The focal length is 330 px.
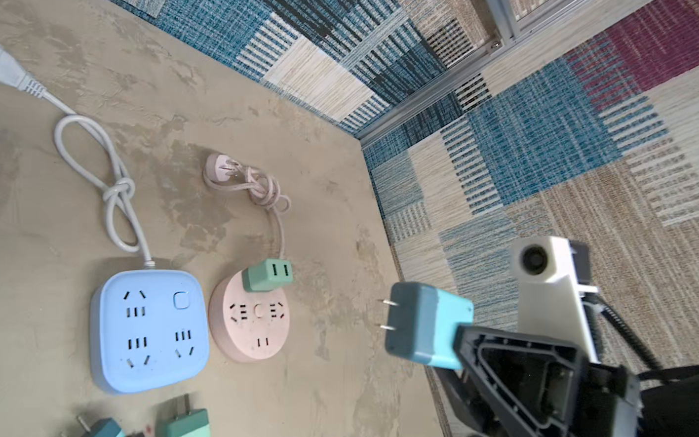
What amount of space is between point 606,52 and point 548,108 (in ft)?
0.371

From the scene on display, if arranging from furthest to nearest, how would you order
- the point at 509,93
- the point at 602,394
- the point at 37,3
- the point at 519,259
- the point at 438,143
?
the point at 438,143
the point at 509,93
the point at 37,3
the point at 519,259
the point at 602,394

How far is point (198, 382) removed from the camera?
0.319m

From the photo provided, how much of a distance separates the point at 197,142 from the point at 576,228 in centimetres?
65.8

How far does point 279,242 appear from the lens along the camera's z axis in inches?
19.54

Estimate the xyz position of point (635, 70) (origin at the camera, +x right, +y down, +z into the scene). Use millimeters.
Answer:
(473, -231, 636)

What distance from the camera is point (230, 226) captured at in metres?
0.428

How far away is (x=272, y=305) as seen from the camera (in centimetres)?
40.1

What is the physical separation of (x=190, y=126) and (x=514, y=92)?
64.1cm

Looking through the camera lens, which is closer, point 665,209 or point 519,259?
point 519,259

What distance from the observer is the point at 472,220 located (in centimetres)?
75.7

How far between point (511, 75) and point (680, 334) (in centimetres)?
50.1

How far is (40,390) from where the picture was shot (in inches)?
8.63

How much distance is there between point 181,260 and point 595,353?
371 mm

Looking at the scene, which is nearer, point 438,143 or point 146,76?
point 146,76

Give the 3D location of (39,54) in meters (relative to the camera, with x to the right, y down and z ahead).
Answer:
(-0.319, -0.158, 0.302)

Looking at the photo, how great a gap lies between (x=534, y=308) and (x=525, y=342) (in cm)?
6.6

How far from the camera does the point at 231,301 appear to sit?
1.159ft

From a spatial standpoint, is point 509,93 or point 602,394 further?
point 509,93

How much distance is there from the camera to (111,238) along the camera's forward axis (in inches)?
11.34

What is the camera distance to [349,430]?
0.473m

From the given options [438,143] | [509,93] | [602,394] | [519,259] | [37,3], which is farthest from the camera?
[438,143]

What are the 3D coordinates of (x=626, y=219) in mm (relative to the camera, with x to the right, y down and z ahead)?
(450, 3, 618)
